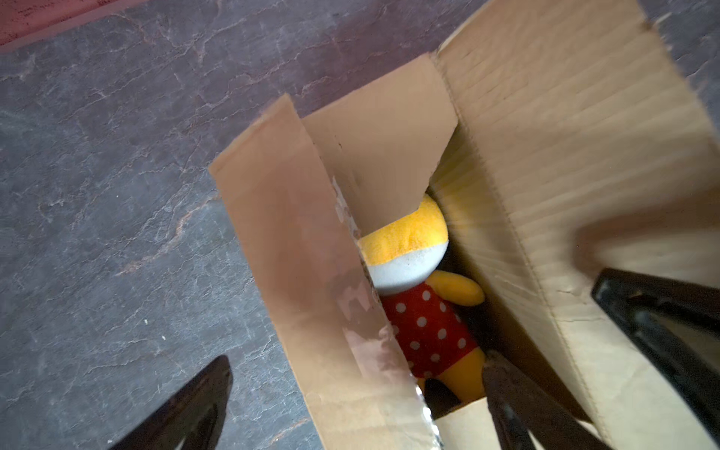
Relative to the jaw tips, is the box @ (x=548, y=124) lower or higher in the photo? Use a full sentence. In the photo, the box @ (x=548, y=124) appears higher than the jaw tips.
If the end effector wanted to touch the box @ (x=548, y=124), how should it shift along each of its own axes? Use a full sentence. Relative to the gripper's fingertips, the box @ (x=548, y=124) is positioned 8.3 cm right, 7.5 cm up and 5.2 cm forward.
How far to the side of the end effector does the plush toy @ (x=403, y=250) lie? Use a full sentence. Centering the tool tip on the plush toy @ (x=403, y=250) calls for a sideways translation of 3.8 cm right.
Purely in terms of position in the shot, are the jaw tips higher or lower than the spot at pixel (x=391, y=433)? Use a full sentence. The jaw tips are higher in the shot.
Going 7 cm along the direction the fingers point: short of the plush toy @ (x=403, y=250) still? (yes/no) Yes
